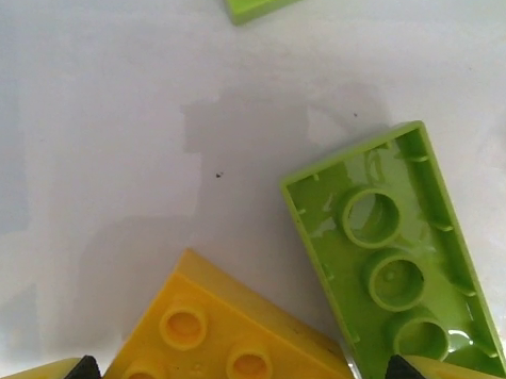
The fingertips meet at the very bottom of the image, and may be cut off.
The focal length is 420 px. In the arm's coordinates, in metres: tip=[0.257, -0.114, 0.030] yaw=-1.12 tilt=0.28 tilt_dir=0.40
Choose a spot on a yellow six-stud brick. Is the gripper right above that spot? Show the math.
Yellow six-stud brick: pixel (234, 371)
Where the gripper would land: (242, 377)
Error right in the image ≈ -0.002 m
Error up in the image ≈ 0.005 m
Image right, in the arm's axes = (cos(yaw), sin(yaw)) = (cos(-1.12), sin(-1.12)) = (0.436, -0.900)
Image up, in the arm's axes = (-sin(yaw), cos(yaw)) = (0.900, 0.436)
Move = error right * image right + error up * image up = -0.002 * (0.436, -0.900) + 0.005 * (0.900, 0.436) = (0.004, 0.004) m
Goal = tip + move = (0.257, -0.114) + (0.004, 0.004) = (0.261, -0.110) m
Length of the move = sqrt(0.004^2 + 0.004^2) = 0.006 m
Lined up (within 0.02 m)? 0.006 < 0.02, so yes
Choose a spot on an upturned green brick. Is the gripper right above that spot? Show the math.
Upturned green brick: pixel (394, 276)
Where the gripper would land: (242, 377)
Error right in the image ≈ 0.034 m
Error up in the image ≈ 0.022 m
Image right, in the arm's axes = (cos(yaw), sin(yaw)) = (cos(-1.12), sin(-1.12)) = (0.436, -0.900)
Image up, in the arm's axes = (-sin(yaw), cos(yaw)) = (0.900, 0.436)
Move = error right * image right + error up * image up = 0.034 * (0.436, -0.900) + 0.022 * (0.900, 0.436) = (0.035, -0.021) m
Goal = tip + move = (0.257, -0.114) + (0.035, -0.021) = (0.292, -0.135) m
Length of the move = sqrt(0.035^2 + (-0.021)^2) = 0.041 m
Lined up (within 0.02 m)? 0.041 >= 0.02, so no
